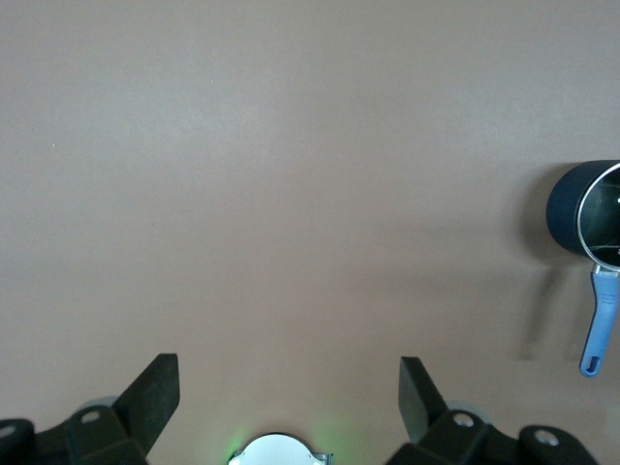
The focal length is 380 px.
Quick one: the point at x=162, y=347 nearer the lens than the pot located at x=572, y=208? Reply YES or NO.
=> NO
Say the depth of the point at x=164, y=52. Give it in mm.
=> 592 mm
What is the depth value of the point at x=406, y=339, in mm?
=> 678 mm
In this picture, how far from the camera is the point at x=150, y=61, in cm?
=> 59.5 cm
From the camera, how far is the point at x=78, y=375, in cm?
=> 70.1 cm
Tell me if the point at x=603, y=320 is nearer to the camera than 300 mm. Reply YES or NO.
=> NO
